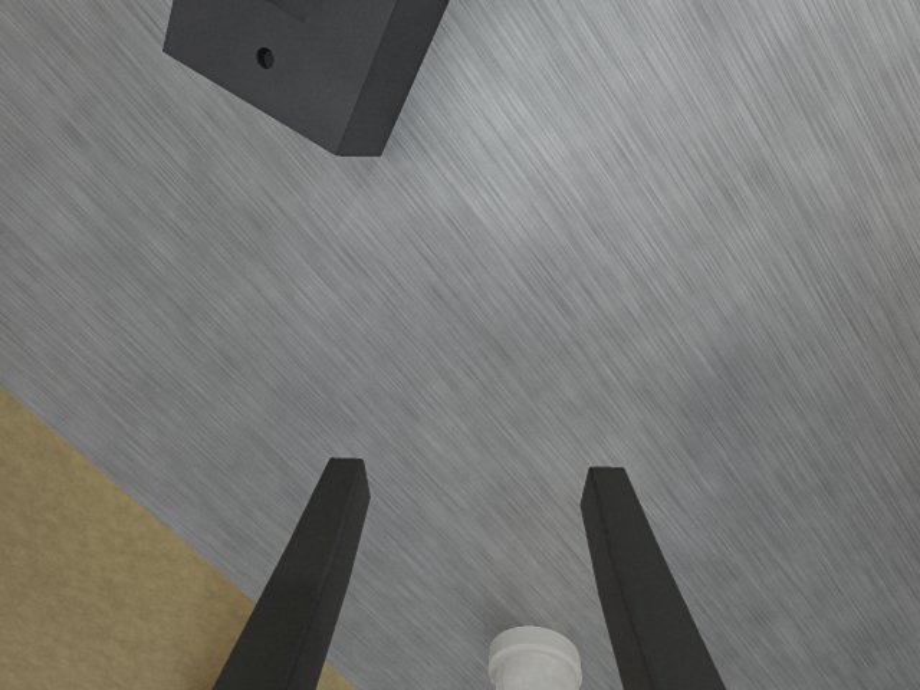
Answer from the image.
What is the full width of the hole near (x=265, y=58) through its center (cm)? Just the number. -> 0.9
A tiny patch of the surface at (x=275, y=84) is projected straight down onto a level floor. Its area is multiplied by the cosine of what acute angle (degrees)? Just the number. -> 0
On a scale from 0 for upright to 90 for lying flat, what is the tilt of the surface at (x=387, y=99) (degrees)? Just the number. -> 0
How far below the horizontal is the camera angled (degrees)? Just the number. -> 66
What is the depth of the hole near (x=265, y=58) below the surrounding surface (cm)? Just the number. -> 0.7
